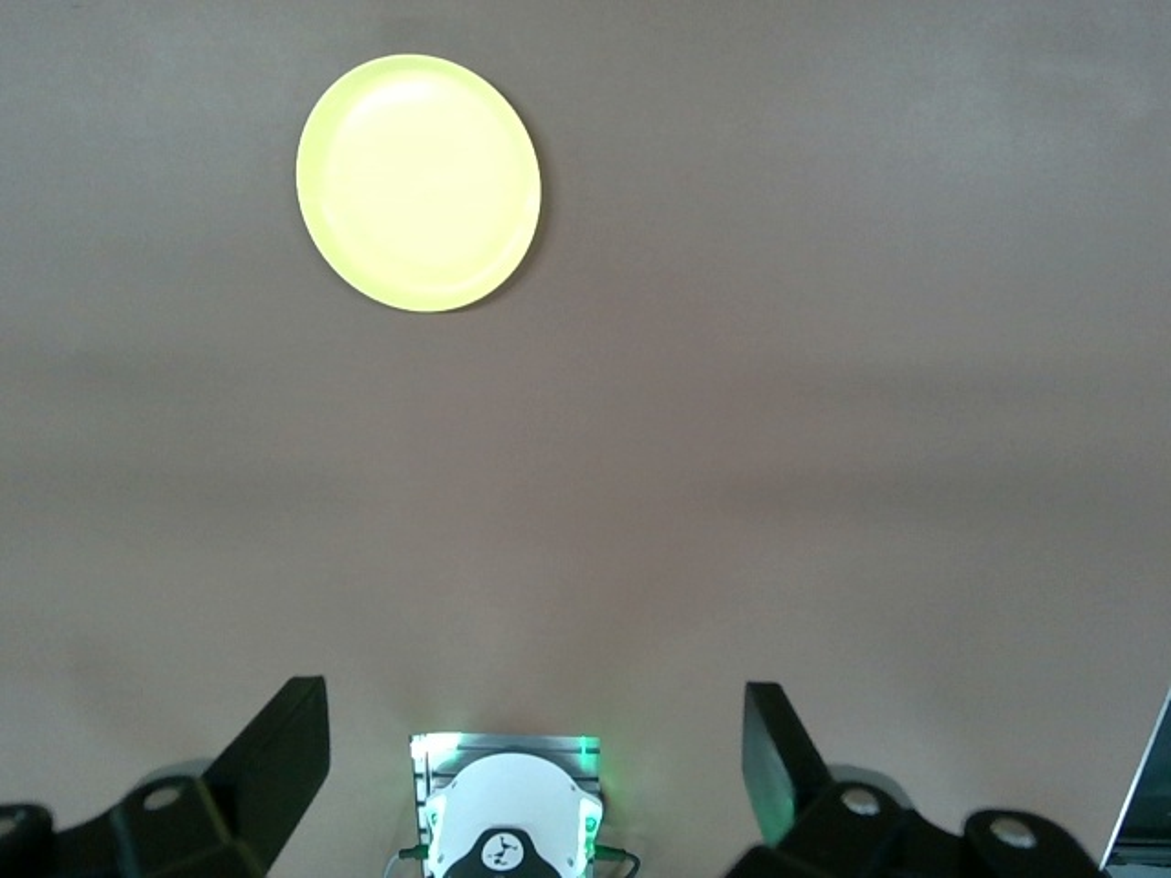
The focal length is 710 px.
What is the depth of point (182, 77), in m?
0.529
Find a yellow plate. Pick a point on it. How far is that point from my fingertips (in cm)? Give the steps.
Where the fingertips would meet: at (543, 699), depth ≈ 16.4 cm
Yellow plate: at (416, 160), depth ≈ 54.4 cm
Forward = object depth - fingertip depth = 54.4 - 16.4 = 38.0 cm
Right of the fingertips ≈ -12.3 cm
Down from the fingertips ≈ -27.7 cm
Distance = √(forward² + right² + down²) = √(38.0² + (-12.3)² + (-27.7)²) = 48.6 cm
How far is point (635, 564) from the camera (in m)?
0.664
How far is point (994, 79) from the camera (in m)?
0.527
